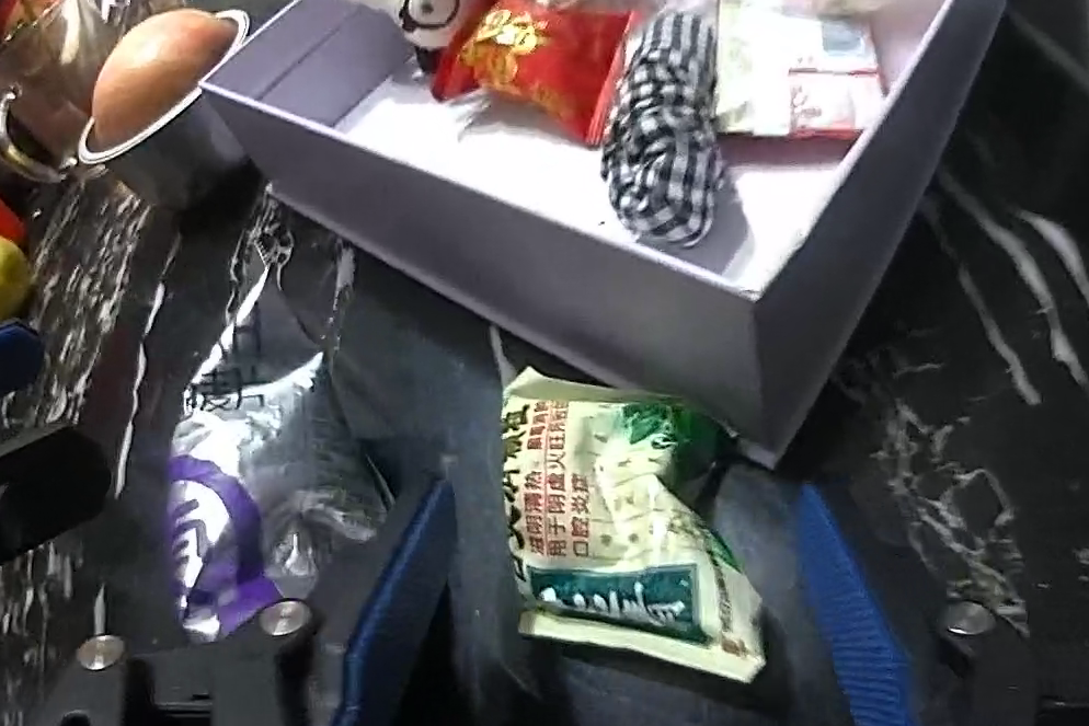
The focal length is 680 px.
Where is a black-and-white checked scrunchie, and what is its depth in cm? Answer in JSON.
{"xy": [661, 146], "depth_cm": 15.6}
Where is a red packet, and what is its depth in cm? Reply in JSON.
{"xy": [558, 61], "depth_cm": 19.8}
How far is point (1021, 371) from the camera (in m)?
0.135
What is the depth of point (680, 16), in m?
0.208
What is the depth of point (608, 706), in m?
0.116
